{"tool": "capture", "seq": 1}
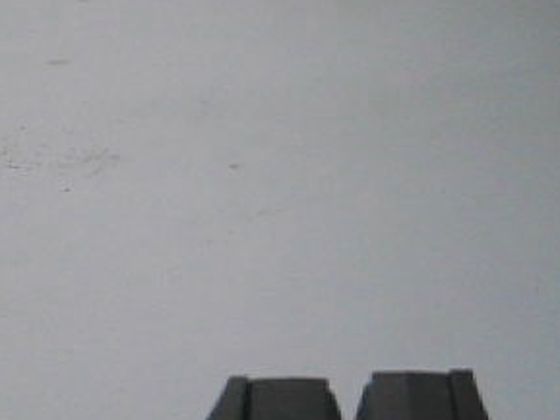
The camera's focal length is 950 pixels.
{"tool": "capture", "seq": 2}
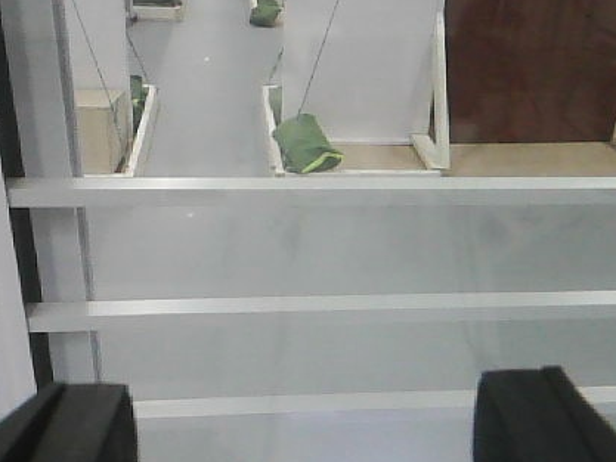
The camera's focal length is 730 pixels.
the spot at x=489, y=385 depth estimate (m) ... 0.11
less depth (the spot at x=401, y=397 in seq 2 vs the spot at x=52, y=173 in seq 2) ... spot at x=52, y=173 in seq 2
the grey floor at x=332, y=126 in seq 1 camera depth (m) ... 2.04
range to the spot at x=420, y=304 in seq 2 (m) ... 0.39
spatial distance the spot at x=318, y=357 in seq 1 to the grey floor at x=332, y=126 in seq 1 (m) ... 0.75
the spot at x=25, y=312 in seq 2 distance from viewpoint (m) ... 0.35
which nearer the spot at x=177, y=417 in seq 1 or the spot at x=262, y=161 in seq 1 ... spot at x=177, y=417 in seq 1
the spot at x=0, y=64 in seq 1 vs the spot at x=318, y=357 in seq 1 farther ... spot at x=0, y=64 in seq 1
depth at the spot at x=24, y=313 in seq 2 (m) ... 0.35
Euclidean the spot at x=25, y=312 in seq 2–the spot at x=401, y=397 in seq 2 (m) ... 0.21
